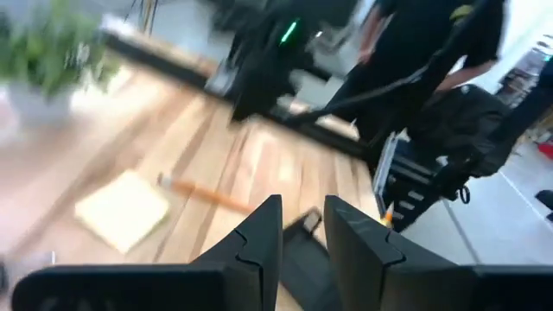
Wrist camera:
For this image, determine the depth of the point at (x=64, y=235). Spell it out.
Answer: Thirty centimetres
What's the distance from my viewpoint to the point at (x=405, y=200)? Spell it out.
Answer: Seventy-six centimetres
Which is farther away in this picture, the point at (x=139, y=59) or the point at (x=415, y=246)?
Answer: The point at (x=139, y=59)
